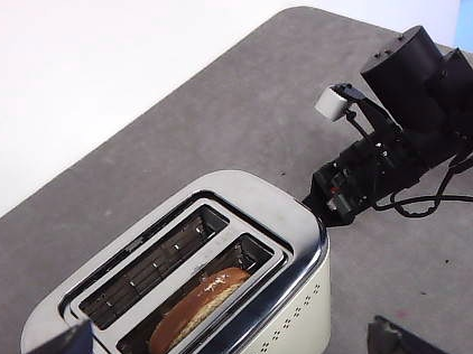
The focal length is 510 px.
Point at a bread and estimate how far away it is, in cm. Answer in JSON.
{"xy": [216, 287], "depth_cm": 40.2}
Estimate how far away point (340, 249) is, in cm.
62.2
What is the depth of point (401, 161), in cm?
50.5
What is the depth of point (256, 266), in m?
0.430
